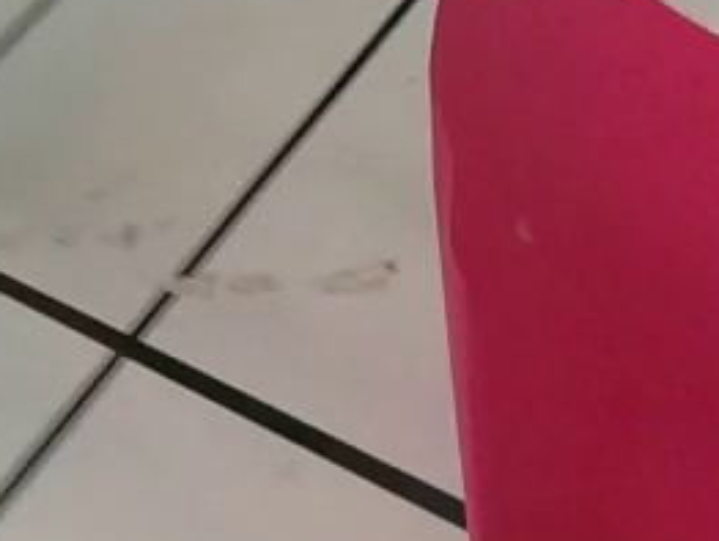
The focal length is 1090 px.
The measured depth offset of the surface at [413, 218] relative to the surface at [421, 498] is 3.6 centimeters.
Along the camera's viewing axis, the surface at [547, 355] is 16.3 centimeters out.
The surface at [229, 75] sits 24.5 centimeters from the camera.
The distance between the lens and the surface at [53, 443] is 19.8 centimeters.
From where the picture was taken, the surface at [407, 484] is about 16.5 centimeters away.
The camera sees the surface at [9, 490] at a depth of 19.5 centimeters.
